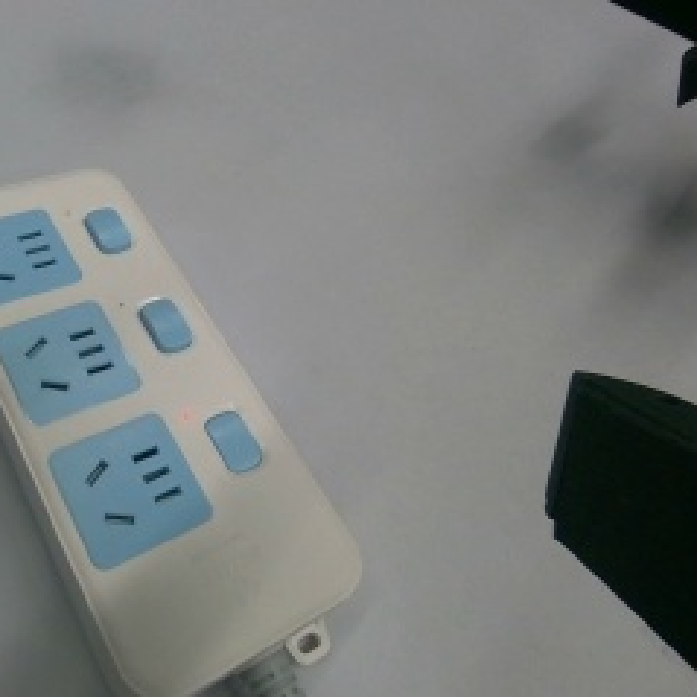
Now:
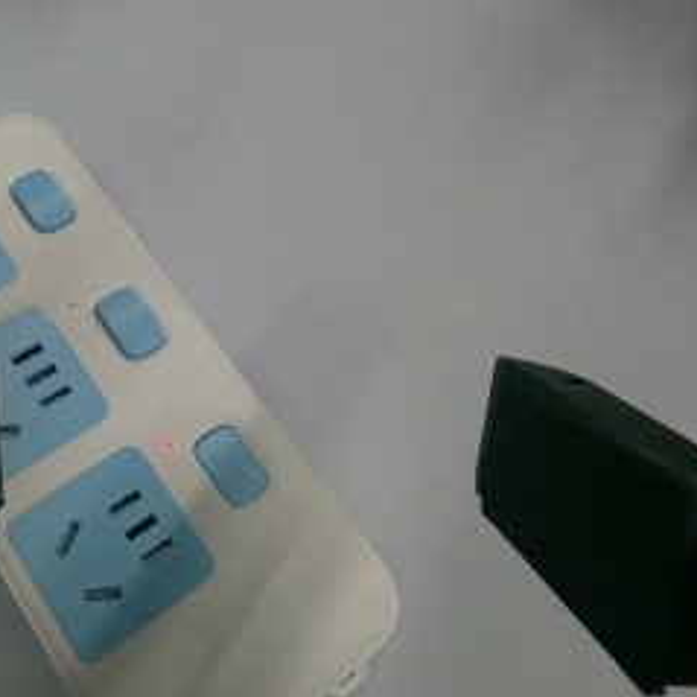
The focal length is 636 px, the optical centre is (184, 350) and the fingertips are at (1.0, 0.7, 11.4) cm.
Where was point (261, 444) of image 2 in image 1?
[259, 429]
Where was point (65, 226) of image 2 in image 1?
[123, 249]
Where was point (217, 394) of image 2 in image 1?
[228, 387]
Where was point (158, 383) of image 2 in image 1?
[183, 371]
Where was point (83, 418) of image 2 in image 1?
[120, 387]
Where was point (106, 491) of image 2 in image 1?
[131, 443]
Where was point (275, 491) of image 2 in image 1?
[267, 466]
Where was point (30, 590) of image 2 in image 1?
[61, 507]
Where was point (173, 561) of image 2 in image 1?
[179, 504]
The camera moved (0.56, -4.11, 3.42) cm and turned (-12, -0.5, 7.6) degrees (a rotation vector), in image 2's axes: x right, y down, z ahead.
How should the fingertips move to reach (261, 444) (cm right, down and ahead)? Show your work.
Match in image 1: (259, 429)
Lens distortion: small
Corrected for the turn = (259, 429) rotated by (12, 0.5, -7.6) degrees = (265, 285)
Disparity in y = 285 - 444 = -159 px
Pixels from centre = 285 - 350 = -65 px
Depth = (focal length * move down - pixels from centre * move ahead) / disparity = (636 * (-4.11) - (-65) * 3.42) / (-159) = (-2613.96 - (-222.3)) / (-159) = -2391.66 / (-159) = 15.0 cm
Right of the camera = (x - centre x) * depth / focal length = (261 - 184) * 15.0 / 636 = 1.8 cm
Down from the camera = (y - centre y) * depth / focal length = (444 - 350) * 15.0 / 636 = 2.2 cm
Offset = (right, down, depth) - fingertips = (1.8, 2.2, 15.0) - (1.0, 0.7, 11.4) = (0.8, 1.5, 3.6) cm
Between the fingers? no
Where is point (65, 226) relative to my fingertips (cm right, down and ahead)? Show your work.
Match in image 1: (123, 249)
Lens distortion: small
Corrected for the turn = (123, 249) rotated by (12, 0.5, -7.6) degrees = (103, 116)
Disparity in y = 116 - 226 = -110 px
Pixels from centre = 116 - 350 = -234 px
Depth = (focal length * move down - pixels from centre * move ahead) / disparity = (636 * (-4.11) - (-234) * 3.42) / (-110) = (-2613.96 - (-800.28)) / (-110) = -1813.68 / (-110) = 16.5 cm
Right of the camera = (x - centre x) * depth / focal length = (65 - 184) * 16.5 / 636 = -3.1 cm
Down from the camera = (y - centre y) * depth / focal length = (226 - 350) * 16.5 / 636 = -3.2 cm
Offset = (right, down, depth) - fingertips = (-3.1, -3.2, 16.5) - (1.0, 0.7, 11.4) = (-4.1, -3.9, 5.1) cm
Between the fingers? no
